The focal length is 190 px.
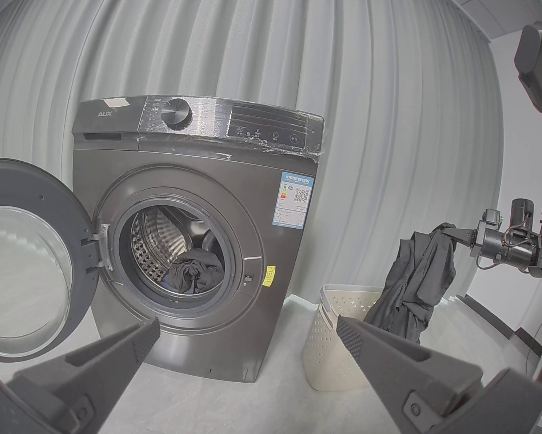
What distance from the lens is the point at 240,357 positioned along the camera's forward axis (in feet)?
1.602

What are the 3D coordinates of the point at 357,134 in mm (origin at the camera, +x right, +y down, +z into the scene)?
(456, -426, 916)

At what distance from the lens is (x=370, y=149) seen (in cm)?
95.1

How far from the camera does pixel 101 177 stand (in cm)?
33.5

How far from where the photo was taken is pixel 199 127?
332 mm

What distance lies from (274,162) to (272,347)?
0.787 meters

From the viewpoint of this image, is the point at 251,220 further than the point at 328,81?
No

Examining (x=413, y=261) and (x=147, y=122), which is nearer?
(x=147, y=122)

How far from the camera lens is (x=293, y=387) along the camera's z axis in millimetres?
557

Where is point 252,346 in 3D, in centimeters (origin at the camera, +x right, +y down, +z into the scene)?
(-4.3, 37.8, 48.0)

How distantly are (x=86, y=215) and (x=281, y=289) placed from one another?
1.658ft

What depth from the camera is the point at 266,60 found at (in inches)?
31.67

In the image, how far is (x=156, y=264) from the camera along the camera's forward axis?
561 millimetres

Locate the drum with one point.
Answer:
(175, 252)

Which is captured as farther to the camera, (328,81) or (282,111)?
(328,81)

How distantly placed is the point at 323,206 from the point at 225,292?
0.765 meters

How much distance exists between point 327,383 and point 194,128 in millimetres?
888

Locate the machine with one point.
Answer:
(201, 223)

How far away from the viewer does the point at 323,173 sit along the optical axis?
1001mm
